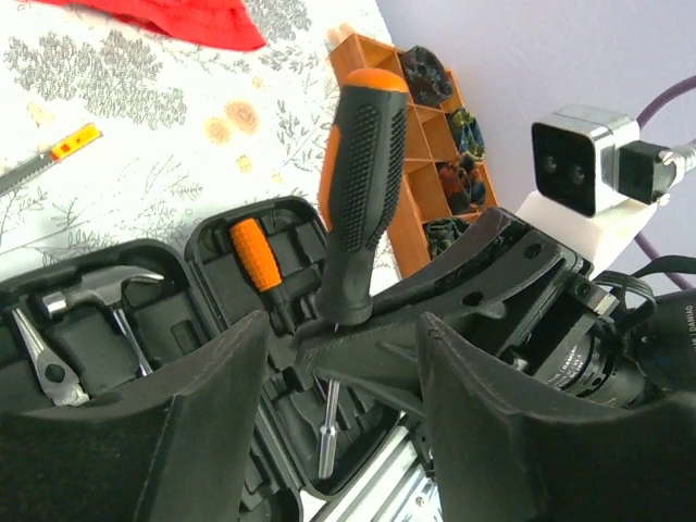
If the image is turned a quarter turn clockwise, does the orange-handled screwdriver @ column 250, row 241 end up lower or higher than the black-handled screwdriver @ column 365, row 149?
higher

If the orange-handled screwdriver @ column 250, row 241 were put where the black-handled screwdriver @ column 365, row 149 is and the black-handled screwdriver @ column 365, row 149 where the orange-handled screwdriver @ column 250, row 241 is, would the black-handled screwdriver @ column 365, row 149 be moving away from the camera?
yes

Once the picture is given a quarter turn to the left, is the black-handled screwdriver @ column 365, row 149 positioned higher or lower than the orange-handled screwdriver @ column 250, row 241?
higher

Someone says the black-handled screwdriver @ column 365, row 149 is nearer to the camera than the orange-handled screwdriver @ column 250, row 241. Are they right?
yes

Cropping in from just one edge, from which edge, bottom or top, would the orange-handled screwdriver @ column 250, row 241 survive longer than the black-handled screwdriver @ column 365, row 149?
top

